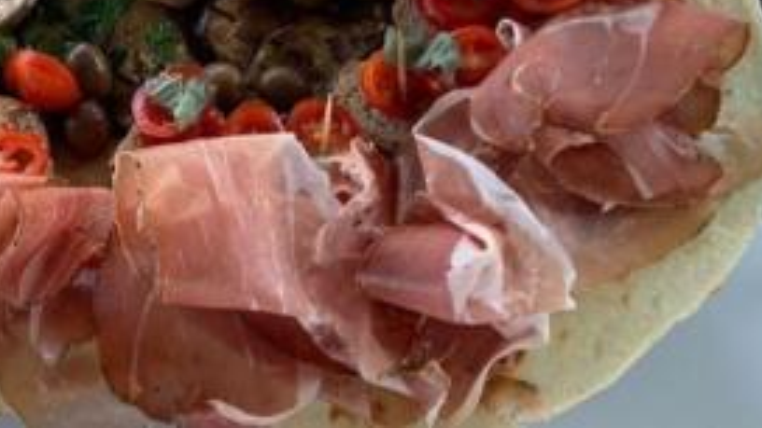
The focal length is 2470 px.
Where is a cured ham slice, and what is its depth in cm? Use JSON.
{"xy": [603, 71], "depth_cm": 92.9}
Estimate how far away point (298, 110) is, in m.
0.982
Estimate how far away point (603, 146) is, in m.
0.926
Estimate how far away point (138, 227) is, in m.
0.907
